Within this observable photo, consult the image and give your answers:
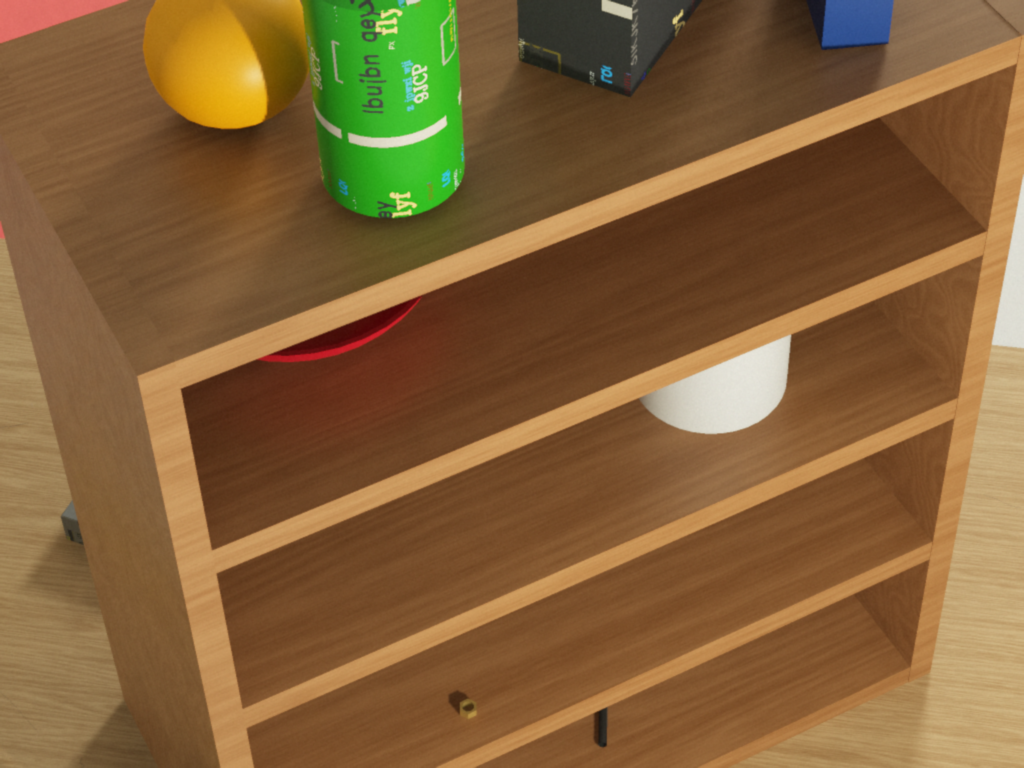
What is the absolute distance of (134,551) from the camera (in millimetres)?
1241

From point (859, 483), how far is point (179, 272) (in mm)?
573

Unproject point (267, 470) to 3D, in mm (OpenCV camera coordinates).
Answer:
(-119, 42, 1155)

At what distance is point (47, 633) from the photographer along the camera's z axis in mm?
1609

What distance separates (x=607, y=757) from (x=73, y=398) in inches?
18.17

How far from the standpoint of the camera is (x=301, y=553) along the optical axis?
1.289 m

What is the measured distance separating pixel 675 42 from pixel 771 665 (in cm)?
54.0

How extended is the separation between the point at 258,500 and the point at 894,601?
548 millimetres

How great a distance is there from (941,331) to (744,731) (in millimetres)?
325

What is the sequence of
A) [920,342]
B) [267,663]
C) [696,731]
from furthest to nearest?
1. [696,731]
2. [920,342]
3. [267,663]

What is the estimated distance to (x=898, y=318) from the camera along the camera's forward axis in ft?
4.539

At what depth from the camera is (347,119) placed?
1032 mm

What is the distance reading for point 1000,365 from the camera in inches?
68.92

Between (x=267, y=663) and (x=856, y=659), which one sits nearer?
(x=267, y=663)

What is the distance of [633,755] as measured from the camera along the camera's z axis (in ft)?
4.960

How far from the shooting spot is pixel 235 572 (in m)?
1.282

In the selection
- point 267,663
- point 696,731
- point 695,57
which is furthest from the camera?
point 696,731

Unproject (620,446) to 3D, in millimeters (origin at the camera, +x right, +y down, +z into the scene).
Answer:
(61, 35, 1335)

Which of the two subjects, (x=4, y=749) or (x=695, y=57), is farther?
(x=4, y=749)

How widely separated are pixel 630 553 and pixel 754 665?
289 mm

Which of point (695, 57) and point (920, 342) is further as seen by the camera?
point (920, 342)

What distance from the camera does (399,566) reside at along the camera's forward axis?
4.205 ft

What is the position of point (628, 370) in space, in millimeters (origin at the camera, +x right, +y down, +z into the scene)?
(59, -7, 1193)
